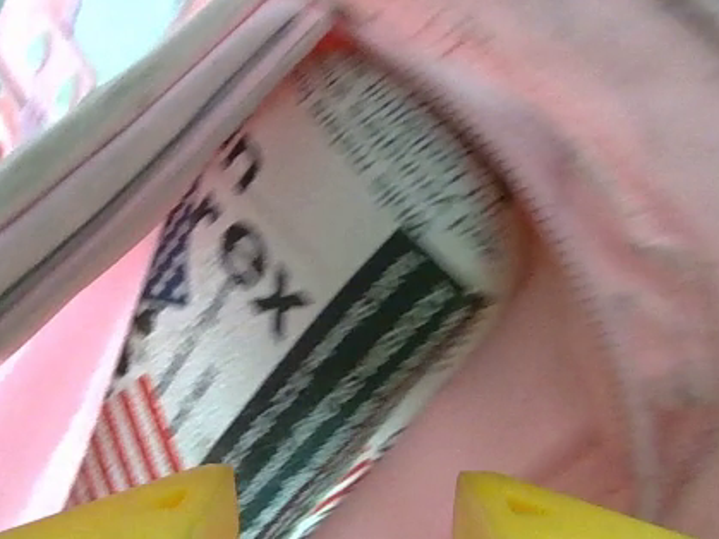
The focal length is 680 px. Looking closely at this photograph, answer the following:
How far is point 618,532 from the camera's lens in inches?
2.89

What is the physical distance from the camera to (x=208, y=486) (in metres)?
0.08

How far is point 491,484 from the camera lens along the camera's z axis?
0.280 ft

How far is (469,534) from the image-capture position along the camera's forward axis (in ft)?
0.28
